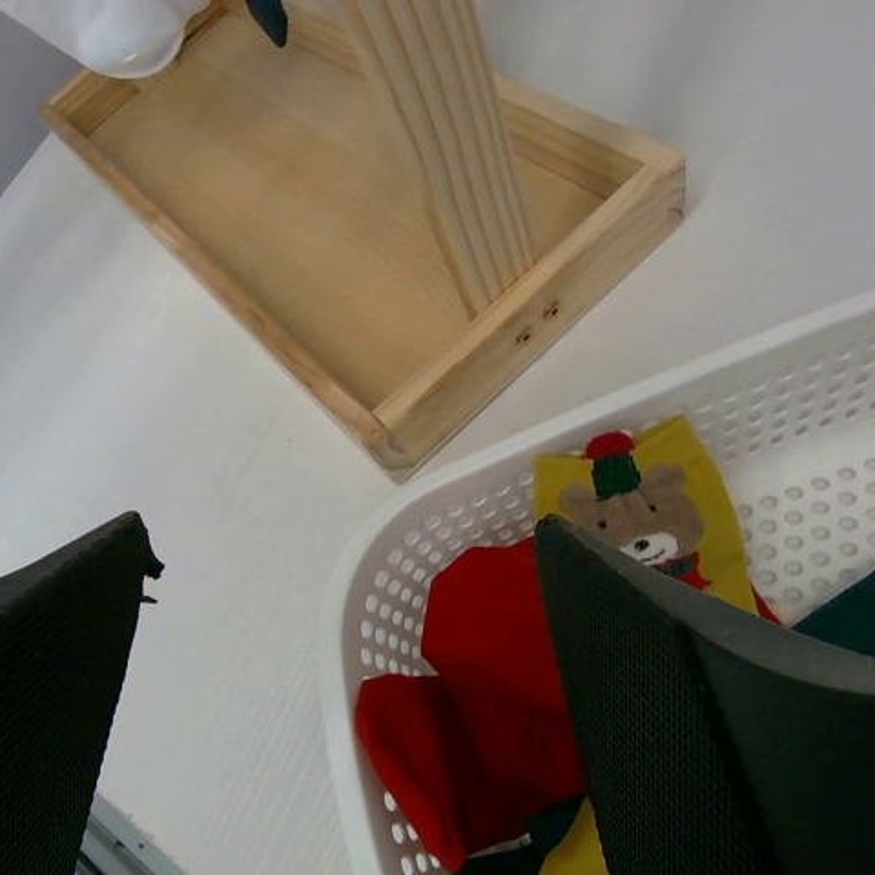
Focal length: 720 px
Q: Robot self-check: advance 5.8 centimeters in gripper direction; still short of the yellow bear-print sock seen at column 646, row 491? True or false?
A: true
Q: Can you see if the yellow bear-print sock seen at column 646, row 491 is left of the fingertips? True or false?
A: false
